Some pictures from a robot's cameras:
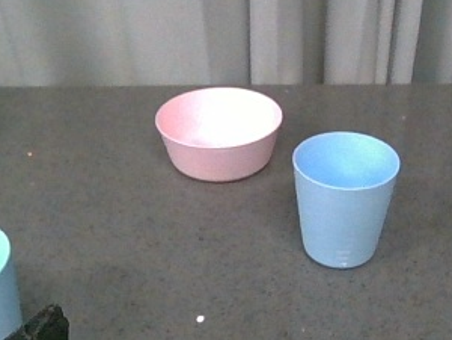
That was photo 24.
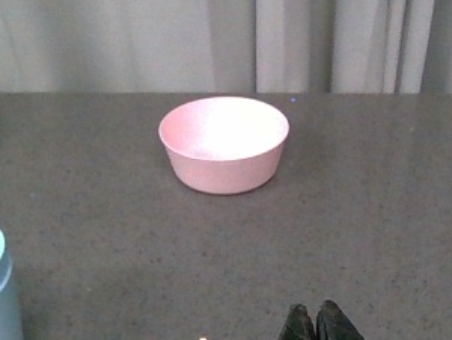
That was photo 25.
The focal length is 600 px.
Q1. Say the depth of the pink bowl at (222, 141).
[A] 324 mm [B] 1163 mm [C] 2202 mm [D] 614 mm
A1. D

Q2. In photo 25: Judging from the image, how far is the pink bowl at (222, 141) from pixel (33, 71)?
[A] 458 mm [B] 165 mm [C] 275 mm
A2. C

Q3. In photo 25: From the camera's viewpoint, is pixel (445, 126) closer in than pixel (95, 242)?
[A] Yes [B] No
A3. B

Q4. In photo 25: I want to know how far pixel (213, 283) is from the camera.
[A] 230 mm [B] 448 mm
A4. B

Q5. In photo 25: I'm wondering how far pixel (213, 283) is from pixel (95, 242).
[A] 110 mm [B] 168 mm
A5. A

